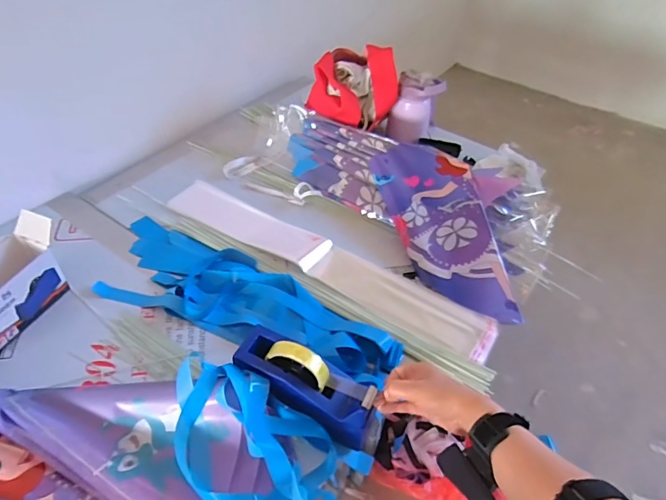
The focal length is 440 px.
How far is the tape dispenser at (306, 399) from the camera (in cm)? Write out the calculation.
Endpoints: (237, 348), (377, 432)
True span ~ 22.0 cm
Span in the image = sqrt((377 - 237)**2 + (432 - 348)**2) = 163 px
Distance from the camera = focal length * true span / span in the image = 440 * 22.0 / 163 = 59.4 cm
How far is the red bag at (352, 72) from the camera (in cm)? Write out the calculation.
Endpoints: (309, 91), (399, 90)
True span ~ 21.1 cm
Span in the image = sqrt((399 - 309)**2 + (91 - 90)**2) = 90 px
Distance from the camera = focal length * true span / span in the image = 440 * 21.1 / 90 = 103.2 cm
